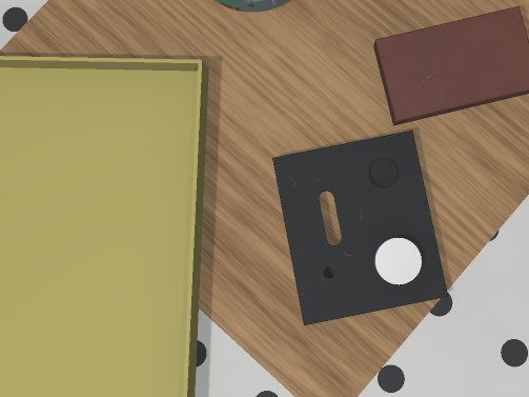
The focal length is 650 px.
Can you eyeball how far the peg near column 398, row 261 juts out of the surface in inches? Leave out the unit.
0.3
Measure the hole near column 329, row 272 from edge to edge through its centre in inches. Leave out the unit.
0.3
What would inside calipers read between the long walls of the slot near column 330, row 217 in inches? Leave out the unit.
0.4
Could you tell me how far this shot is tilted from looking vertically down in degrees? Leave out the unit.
7
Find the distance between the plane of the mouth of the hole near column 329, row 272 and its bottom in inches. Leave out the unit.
0.3
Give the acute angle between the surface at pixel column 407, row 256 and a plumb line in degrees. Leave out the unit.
90
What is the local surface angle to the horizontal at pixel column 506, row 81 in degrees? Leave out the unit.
0
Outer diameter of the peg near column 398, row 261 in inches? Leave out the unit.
1.1
